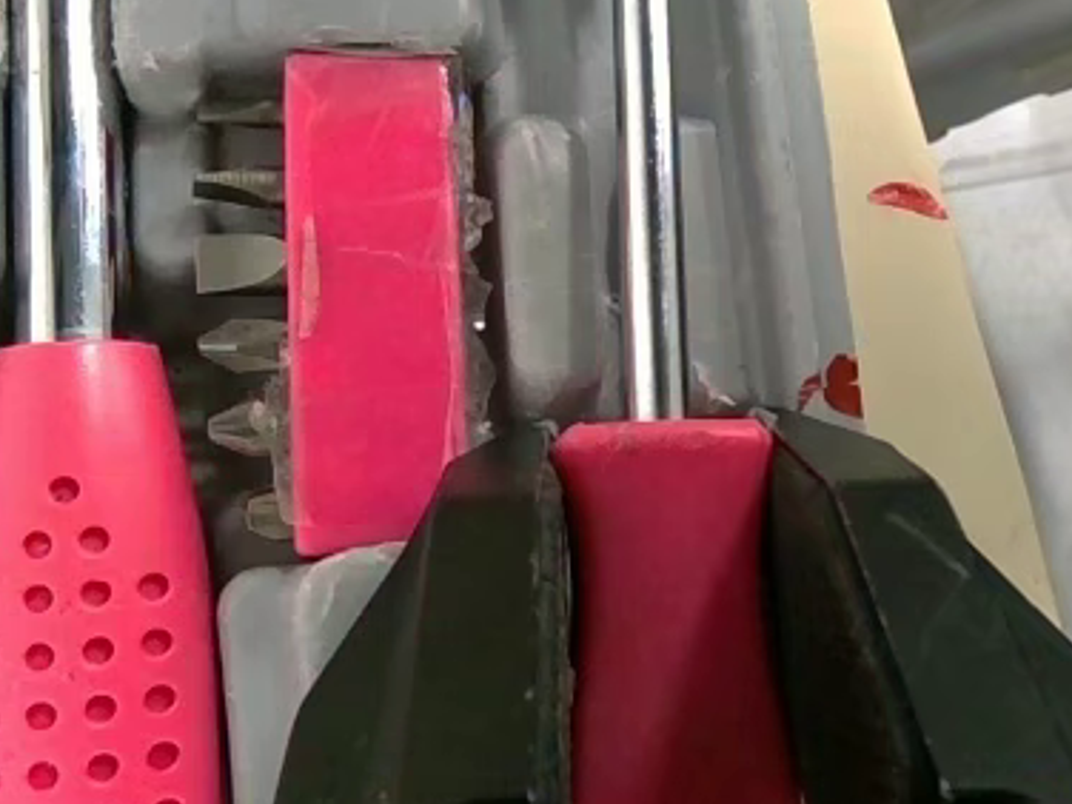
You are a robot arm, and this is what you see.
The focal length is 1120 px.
Q1. What is the distance between the camera and the screwdriver located at (x=654, y=625)?
A1. The screwdriver located at (x=654, y=625) is at a depth of 8.7 cm.

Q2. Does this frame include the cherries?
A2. no

